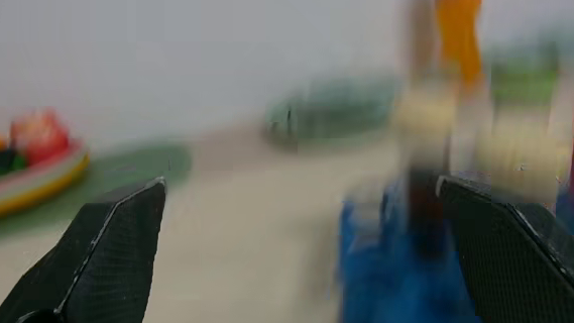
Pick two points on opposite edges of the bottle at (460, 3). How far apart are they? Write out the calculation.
Physical span ≈ 5.9 cm
Edge pixels: (436, 3), (480, 3)
Apparent span = 480 - 436 = 44 px
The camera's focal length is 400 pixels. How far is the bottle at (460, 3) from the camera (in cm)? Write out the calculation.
Depth = focal length · physical span / apparent span = 400 · 5.9 / 44 = 53.6 cm
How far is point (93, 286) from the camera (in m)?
0.063
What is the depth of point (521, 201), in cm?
7.5
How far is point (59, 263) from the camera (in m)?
0.062
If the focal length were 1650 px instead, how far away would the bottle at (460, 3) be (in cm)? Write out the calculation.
Depth = focal length · physical span / apparent span = 1650 · 5.9 / 44 = 221.2 cm
